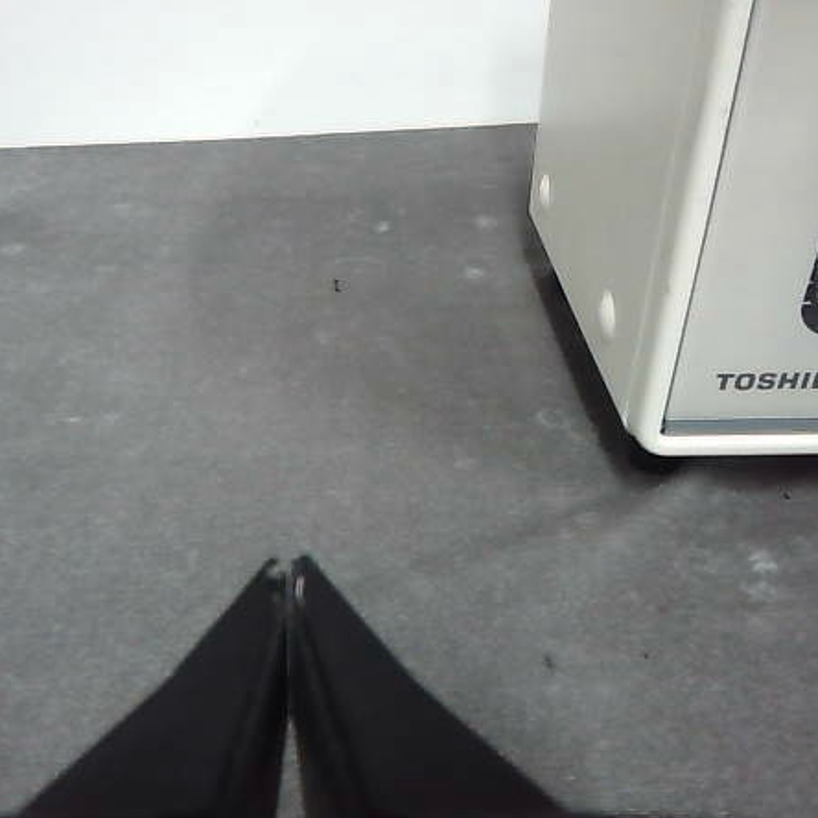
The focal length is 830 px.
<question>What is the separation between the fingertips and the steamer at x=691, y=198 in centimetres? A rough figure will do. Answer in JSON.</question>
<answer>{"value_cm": 19}</answer>
